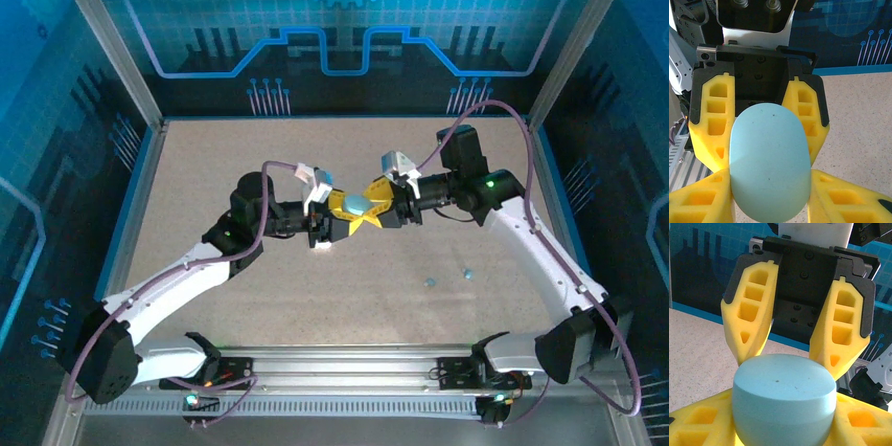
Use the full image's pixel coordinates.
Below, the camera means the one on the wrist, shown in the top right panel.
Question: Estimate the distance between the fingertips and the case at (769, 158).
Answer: 1.5 cm

